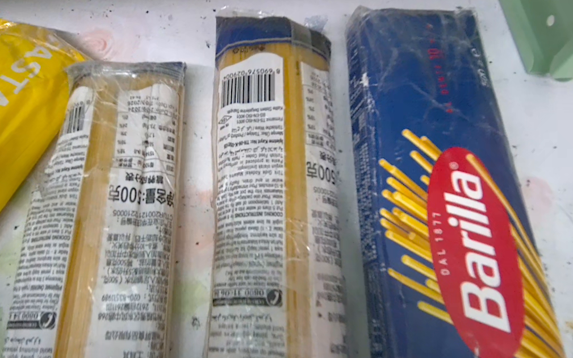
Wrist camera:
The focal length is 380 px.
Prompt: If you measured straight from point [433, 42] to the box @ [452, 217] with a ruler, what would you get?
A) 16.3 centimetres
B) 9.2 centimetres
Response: B

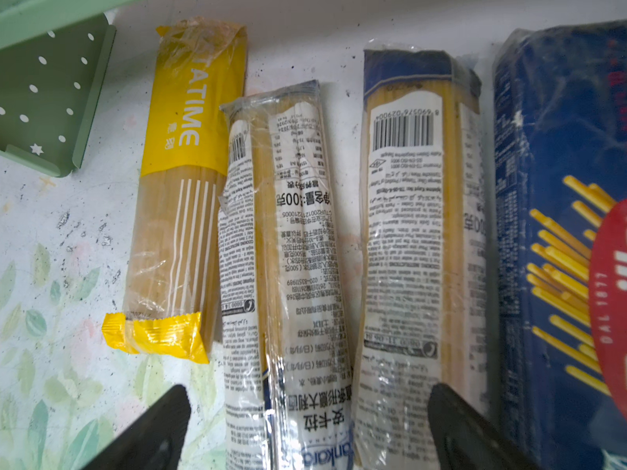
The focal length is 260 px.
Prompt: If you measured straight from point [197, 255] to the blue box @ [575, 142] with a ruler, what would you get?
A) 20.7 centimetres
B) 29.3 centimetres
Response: A

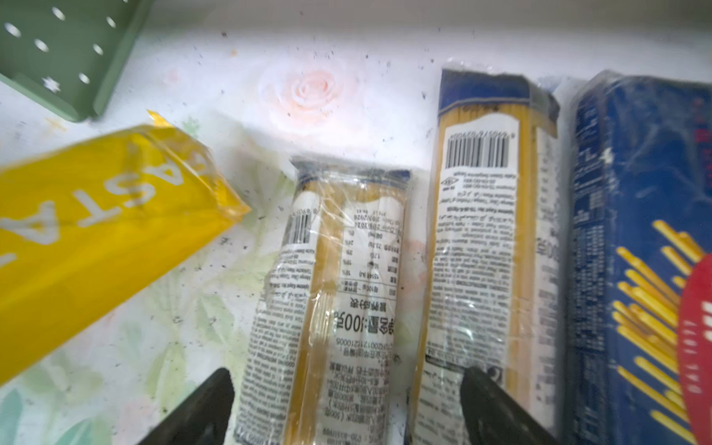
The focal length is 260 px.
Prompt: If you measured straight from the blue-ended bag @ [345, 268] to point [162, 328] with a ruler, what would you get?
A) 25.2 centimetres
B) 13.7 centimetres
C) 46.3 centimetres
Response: B

